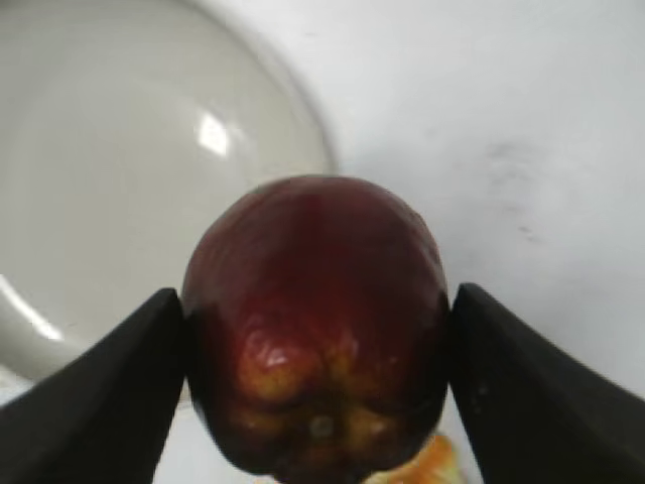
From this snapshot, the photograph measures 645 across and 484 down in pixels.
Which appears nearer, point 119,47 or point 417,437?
point 417,437

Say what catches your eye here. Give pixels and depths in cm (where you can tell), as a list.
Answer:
- plate (110,151)
- apple (317,324): 9.5 cm

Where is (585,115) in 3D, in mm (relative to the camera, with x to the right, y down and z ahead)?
(115, -48, 221)

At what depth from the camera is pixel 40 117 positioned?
25.3 centimetres

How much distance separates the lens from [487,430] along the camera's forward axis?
0.334 feet

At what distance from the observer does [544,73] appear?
221 mm

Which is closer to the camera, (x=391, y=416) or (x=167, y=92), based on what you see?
(x=391, y=416)

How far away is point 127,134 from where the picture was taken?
248 millimetres

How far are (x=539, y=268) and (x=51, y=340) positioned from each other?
10.04 inches

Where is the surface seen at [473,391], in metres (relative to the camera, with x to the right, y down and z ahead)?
(0.032, 0.036, 0.108)

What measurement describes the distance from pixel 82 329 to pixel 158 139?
113 mm

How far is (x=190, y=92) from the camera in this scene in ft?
0.79

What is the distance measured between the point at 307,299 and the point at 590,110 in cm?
18.4

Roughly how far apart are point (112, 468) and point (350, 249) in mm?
57

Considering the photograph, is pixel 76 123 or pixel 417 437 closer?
pixel 417 437

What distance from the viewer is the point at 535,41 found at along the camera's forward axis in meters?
0.22

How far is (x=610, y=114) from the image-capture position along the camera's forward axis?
220 mm

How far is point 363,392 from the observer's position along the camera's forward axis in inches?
3.78
